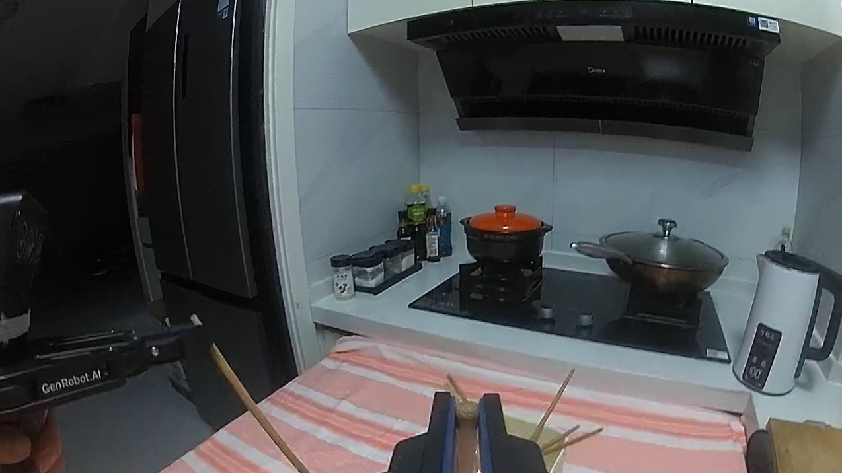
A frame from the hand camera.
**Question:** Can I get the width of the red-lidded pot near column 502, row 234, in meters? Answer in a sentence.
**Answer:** Edge to edge, the red-lidded pot near column 502, row 234 spans 0.205 m.

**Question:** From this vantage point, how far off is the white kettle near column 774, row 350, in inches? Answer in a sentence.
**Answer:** Along the camera's viewing axis, the white kettle near column 774, row 350 is 21.8 in out.

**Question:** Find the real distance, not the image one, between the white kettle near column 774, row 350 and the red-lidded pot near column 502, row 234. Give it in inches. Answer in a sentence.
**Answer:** From the white kettle near column 774, row 350 to the red-lidded pot near column 502, row 234 it is 26.3 in.

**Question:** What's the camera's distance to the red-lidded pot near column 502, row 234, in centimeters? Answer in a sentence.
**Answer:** The red-lidded pot near column 502, row 234 has a depth from the camera of 98.4 cm.

